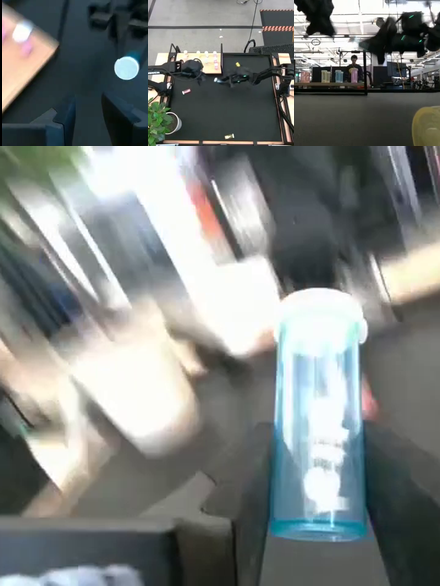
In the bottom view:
fingertips to the light blue medicine bottle located at <318, 421>: 2 cm.
